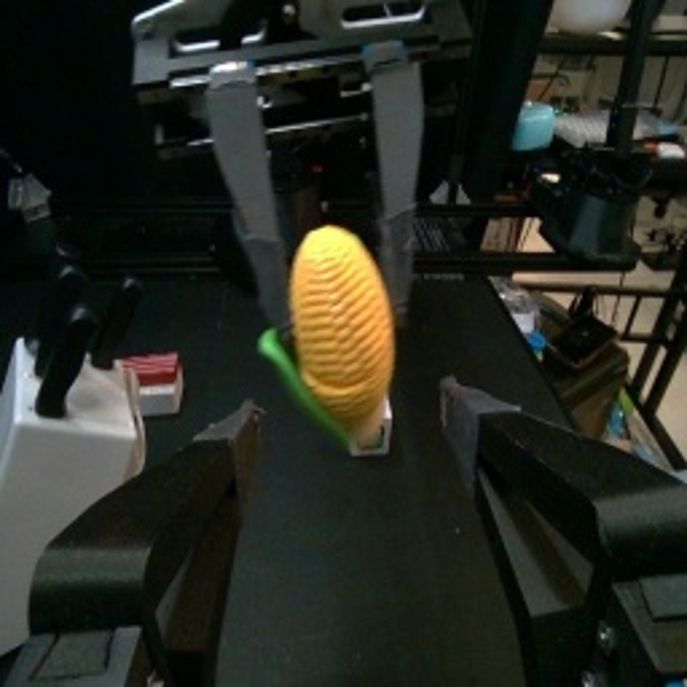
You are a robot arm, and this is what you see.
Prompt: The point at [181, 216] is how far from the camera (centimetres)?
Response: 60.8 centimetres.

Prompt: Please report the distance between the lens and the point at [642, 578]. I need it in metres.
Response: 0.072 metres.

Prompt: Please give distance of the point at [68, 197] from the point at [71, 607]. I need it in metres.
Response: 0.694 metres.

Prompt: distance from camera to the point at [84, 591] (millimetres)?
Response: 69 millimetres.

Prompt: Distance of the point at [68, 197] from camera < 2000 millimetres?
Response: Yes.

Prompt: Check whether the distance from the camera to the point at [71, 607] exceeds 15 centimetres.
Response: No.

